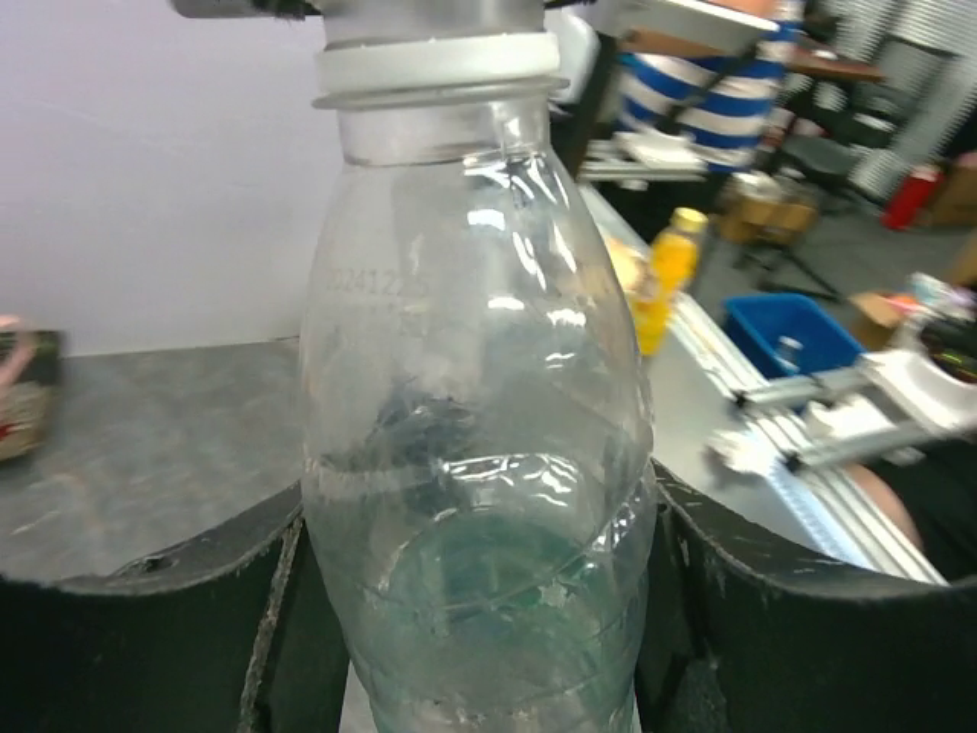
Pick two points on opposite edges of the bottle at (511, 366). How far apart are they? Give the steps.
Actual span: about 5.1 cm
Endpoints: (301, 366), (640, 366)
Span in the image = 640 - 301 = 339 px
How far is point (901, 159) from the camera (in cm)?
358.0
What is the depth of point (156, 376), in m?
0.69
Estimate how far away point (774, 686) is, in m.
0.06
